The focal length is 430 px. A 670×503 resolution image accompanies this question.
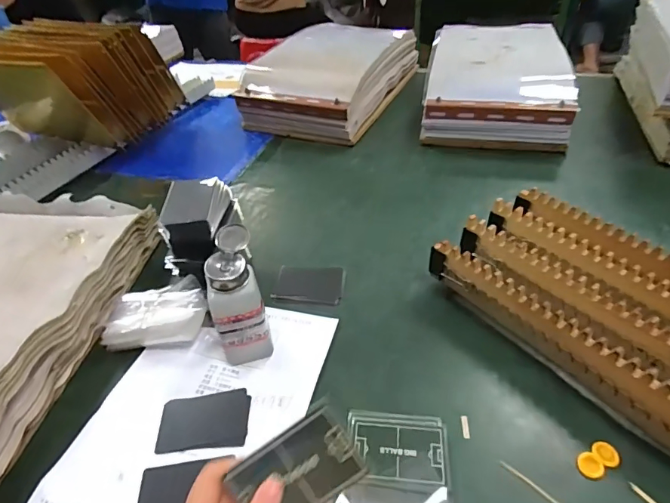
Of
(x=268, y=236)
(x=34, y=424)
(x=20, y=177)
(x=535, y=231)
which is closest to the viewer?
(x=34, y=424)

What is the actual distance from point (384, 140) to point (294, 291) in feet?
1.357

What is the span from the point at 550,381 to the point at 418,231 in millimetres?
272

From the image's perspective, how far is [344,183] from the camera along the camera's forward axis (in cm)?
74.8

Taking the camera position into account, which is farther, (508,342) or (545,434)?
(508,342)

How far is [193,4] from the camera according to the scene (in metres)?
2.008

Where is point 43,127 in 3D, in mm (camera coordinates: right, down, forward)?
(-611, -260, 902)

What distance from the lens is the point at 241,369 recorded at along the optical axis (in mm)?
479

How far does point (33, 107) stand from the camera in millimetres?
911

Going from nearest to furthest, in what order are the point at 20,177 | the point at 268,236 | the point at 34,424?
1. the point at 34,424
2. the point at 268,236
3. the point at 20,177

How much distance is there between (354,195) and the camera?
2.342ft

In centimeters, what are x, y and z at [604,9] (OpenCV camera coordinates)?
(135.3, -121.3, 216.0)

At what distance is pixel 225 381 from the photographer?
466mm

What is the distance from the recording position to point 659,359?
0.400m

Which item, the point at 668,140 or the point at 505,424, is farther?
the point at 668,140

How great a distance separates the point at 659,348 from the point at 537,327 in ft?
0.338

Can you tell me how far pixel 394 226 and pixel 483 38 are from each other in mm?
574

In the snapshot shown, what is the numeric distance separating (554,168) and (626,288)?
348mm

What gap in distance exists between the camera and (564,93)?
29.74 inches

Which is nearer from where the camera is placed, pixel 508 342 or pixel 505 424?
pixel 505 424

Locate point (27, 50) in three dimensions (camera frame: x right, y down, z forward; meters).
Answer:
(-0.575, -0.376, 0.805)

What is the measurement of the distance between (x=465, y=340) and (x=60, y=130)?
2.912 ft

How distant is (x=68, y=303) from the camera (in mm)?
483
